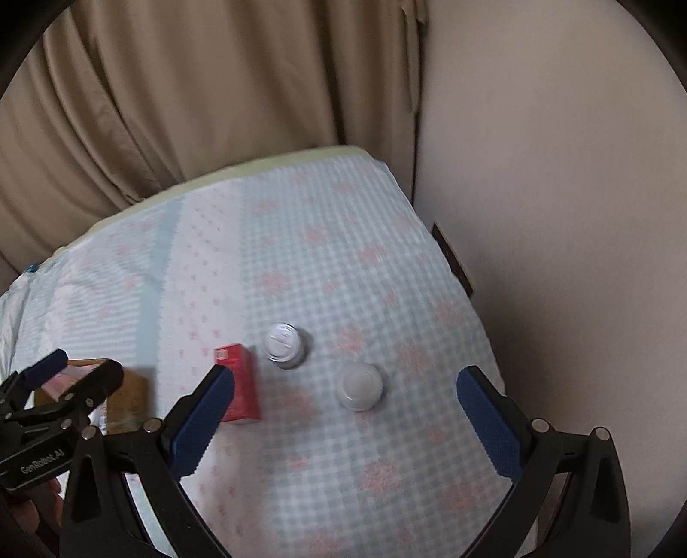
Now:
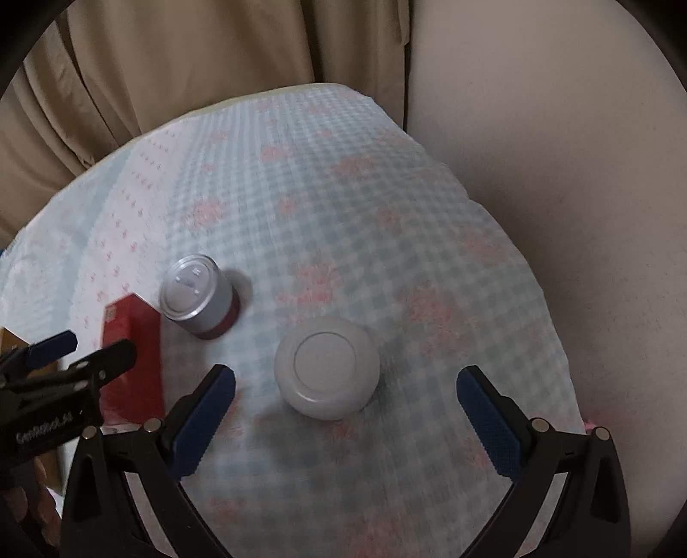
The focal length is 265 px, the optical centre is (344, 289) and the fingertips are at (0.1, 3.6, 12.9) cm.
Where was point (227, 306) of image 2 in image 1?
[302, 353]
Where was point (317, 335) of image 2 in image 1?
[354, 370]
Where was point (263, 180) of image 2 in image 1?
[312, 262]
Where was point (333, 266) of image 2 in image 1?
[360, 330]
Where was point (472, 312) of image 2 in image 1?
[435, 357]
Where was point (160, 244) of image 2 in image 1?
[241, 303]
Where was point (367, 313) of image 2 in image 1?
[378, 357]
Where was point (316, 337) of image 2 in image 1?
[354, 371]
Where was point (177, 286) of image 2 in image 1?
[273, 341]
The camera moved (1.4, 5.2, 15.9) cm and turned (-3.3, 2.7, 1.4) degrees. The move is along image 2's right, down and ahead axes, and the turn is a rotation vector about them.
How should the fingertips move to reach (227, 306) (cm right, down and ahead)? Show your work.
In image 1: (302, 353)
Lens distortion: too large to triangulate
Depth by eye ≈ 16.9 cm
Right of the camera ≈ -8.0 cm
Down from the camera ≈ 1.2 cm
Offset = (right, down, depth) - fingertips = (-8.0, 1.2, 16.9) - (0.1, 3.6, 12.9) = (-8.1, -2.4, 4.0) cm
Would closing now pinch that exact spot? no
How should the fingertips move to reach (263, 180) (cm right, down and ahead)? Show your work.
In image 1: (312, 262)
Lens distortion: too large to triangulate
Depth by eye ≈ 26.3 cm
Right of the camera ≈ -8.9 cm
Down from the camera ≈ -11.9 cm
Offset = (right, down, depth) - fingertips = (-8.9, -11.9, 26.3) - (0.1, 3.6, 12.9) = (-9.0, -15.5, 13.4) cm
Would closing now pinch that exact spot? no
